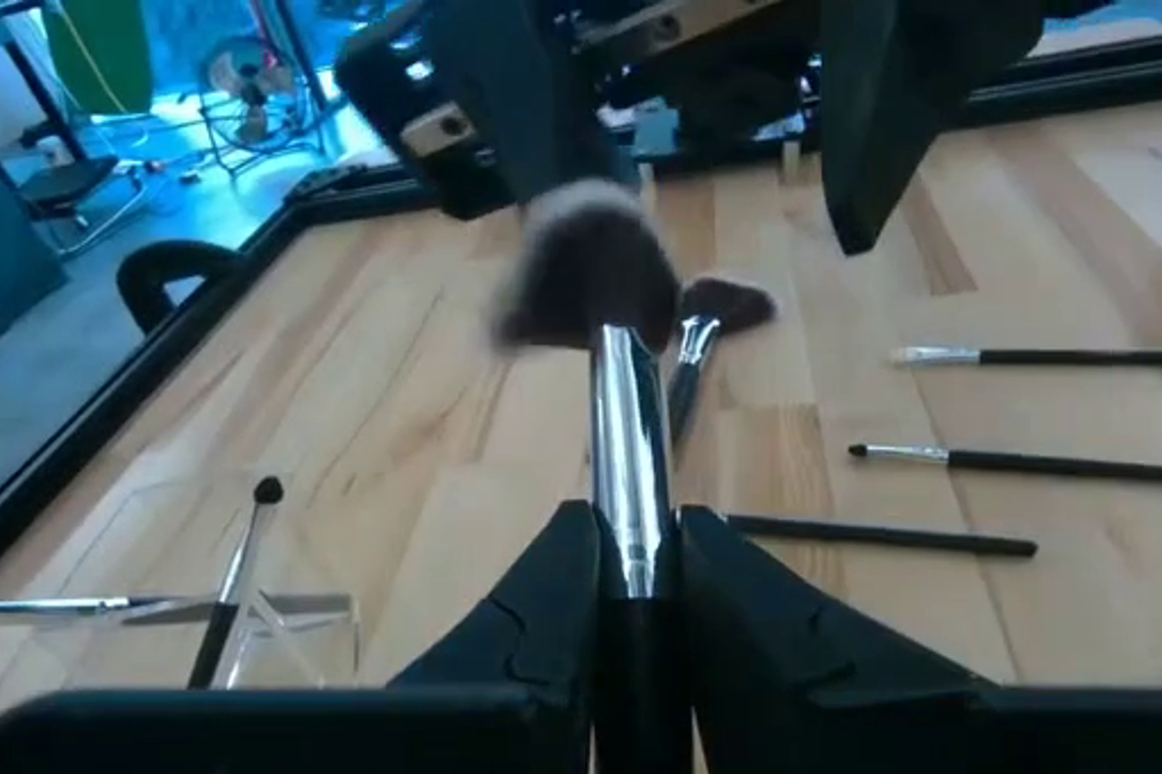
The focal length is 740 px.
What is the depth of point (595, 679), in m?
0.084
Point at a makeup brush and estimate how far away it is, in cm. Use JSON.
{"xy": [727, 307], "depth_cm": 39.7}
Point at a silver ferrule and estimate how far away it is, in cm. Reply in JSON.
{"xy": [629, 441], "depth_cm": 10.9}
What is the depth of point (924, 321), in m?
0.365
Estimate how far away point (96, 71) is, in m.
3.987
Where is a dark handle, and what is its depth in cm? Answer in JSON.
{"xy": [972, 543], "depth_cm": 25.9}
